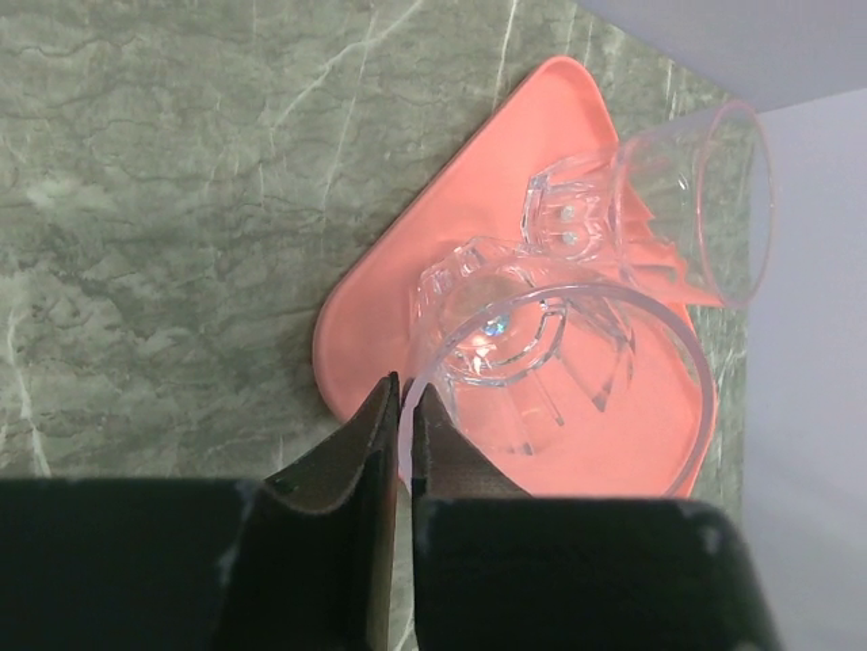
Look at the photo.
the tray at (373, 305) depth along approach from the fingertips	0.05 m
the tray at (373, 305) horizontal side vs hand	Left
